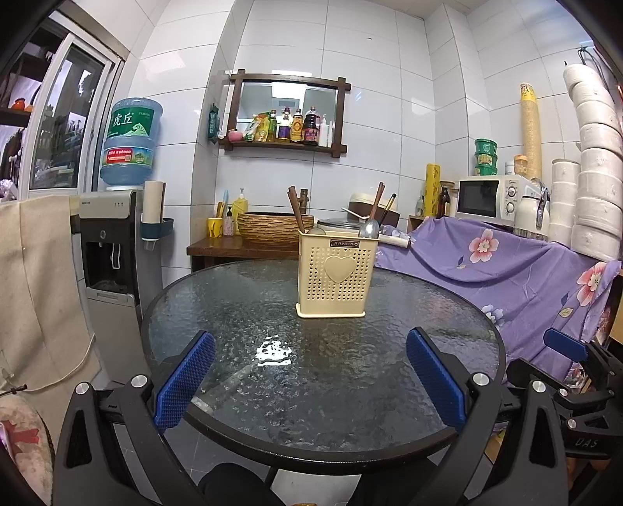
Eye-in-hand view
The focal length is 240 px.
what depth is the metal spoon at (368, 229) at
Maybe 16.8 inches.

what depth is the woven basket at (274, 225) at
Maybe 40.4 inches.

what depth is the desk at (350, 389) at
Maybe 10.2 inches.

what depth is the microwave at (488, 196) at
Maybe 36.0 inches.

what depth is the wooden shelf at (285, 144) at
Maybe 49.7 inches.

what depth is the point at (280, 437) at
Maybe 7.2 inches.

